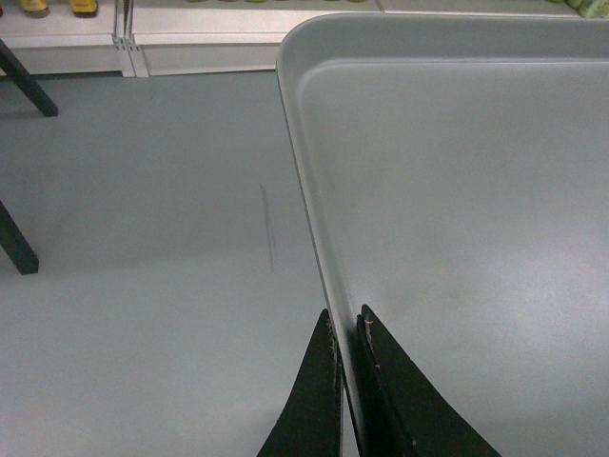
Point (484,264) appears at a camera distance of 11.6 cm.
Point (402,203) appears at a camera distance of 12.4 cm.
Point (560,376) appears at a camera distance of 10.2 cm.
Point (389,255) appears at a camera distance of 11.3 cm.
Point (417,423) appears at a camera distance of 6.3 cm.
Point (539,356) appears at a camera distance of 10.4 cm.
